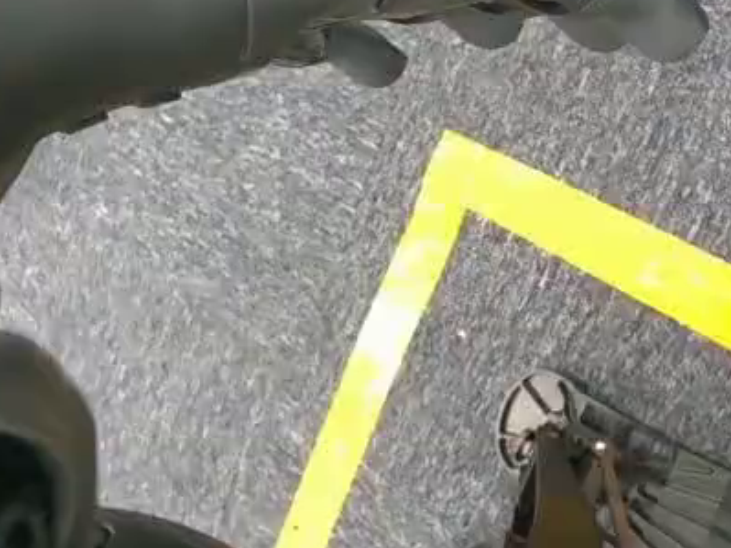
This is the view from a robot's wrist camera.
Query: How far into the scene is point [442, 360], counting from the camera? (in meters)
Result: 0.731 m
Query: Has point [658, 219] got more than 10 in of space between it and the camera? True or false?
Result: True
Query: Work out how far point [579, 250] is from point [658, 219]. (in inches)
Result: 2.8 in
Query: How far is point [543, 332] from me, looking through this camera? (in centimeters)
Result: 65.9 cm
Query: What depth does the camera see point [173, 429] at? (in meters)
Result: 0.995 m
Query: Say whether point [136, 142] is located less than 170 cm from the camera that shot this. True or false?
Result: True
